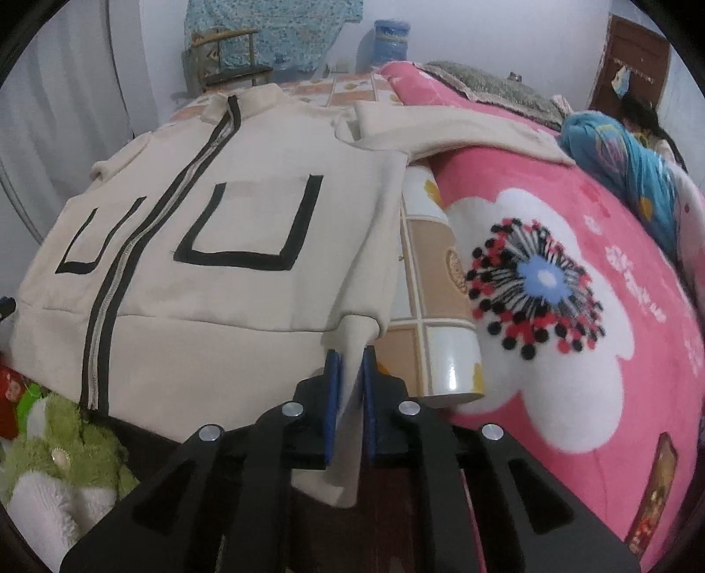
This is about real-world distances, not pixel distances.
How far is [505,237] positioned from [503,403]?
0.130m

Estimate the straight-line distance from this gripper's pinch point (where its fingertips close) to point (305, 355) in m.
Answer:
0.031

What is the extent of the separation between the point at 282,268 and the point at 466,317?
5.13 inches

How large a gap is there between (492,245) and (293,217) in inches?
6.61

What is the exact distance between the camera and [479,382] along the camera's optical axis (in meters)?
0.142

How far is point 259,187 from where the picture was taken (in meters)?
0.249

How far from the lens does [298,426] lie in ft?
0.244

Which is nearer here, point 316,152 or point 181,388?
point 181,388

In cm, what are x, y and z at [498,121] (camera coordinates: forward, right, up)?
(35.0, 25.8, 29.2)

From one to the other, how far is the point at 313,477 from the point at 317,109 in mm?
483

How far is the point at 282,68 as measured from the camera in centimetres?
144.3

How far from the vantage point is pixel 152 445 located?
109mm

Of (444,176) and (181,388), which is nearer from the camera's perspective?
(181,388)

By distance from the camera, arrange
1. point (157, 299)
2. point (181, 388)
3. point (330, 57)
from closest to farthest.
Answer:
1. point (181, 388)
2. point (157, 299)
3. point (330, 57)

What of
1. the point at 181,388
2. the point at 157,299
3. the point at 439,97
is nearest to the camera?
the point at 181,388

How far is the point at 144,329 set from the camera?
0.505ft

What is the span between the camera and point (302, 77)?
155.0cm

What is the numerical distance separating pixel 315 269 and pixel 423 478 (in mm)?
151

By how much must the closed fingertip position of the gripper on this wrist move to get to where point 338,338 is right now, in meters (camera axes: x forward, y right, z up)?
(0.008, -0.007, 0.012)

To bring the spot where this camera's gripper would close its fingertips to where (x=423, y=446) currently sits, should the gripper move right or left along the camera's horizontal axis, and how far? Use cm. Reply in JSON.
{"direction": "right", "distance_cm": 1.8}

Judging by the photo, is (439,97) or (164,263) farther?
(439,97)

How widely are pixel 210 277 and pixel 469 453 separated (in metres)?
0.193

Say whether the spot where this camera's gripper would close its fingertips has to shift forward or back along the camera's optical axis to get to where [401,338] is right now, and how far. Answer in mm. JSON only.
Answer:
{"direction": "forward", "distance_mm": 26}

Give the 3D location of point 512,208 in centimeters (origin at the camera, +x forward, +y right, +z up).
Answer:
(20.8, 14.9, 7.5)

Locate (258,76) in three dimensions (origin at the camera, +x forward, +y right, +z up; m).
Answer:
(1.118, -0.517, 1.215)

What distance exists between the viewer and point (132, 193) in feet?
0.853

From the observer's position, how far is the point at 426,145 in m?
0.264
